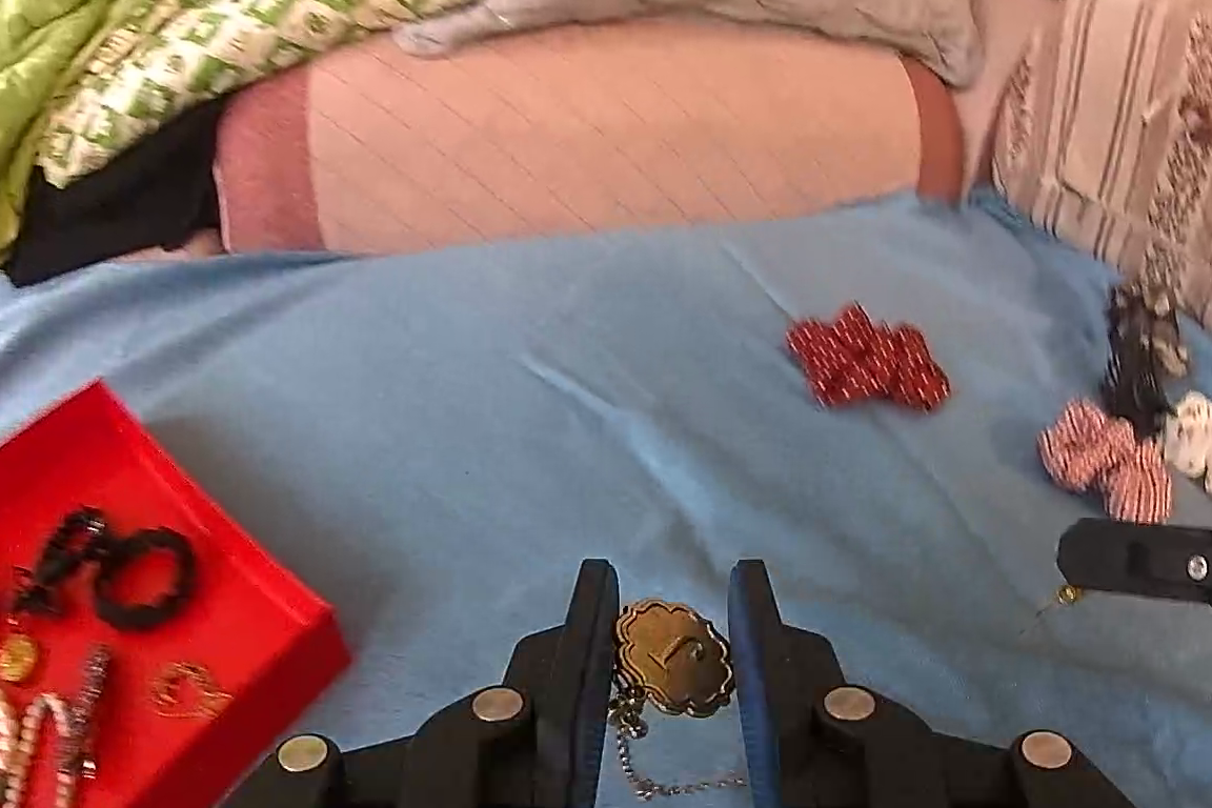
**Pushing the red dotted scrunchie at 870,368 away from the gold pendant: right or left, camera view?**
right

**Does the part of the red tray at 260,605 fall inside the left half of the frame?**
yes

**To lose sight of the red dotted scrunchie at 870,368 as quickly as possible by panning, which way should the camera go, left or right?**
left

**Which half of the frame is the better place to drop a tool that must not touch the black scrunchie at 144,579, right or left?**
right

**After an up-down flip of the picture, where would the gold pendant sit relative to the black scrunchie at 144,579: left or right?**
right

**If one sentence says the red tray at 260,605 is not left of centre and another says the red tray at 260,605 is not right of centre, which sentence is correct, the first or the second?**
the second

